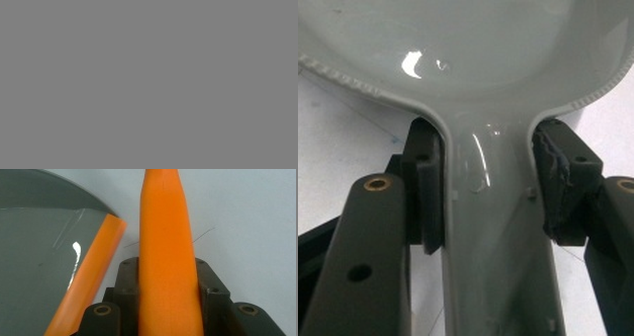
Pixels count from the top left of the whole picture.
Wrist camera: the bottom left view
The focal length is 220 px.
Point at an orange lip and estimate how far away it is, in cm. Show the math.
Pixel: (85, 278)
Edges: (74, 277), (97, 289)
Apparent span = sqrt((97 - 74)^2 + (289 - 277)^2) = 26 px
True span: about 1.8 cm
Depth = focal length * true span / apparent span = 220 * 1.8 / 26 = 15.2 cm
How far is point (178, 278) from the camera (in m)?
0.085
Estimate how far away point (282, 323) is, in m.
0.145
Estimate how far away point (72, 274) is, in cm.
15.4
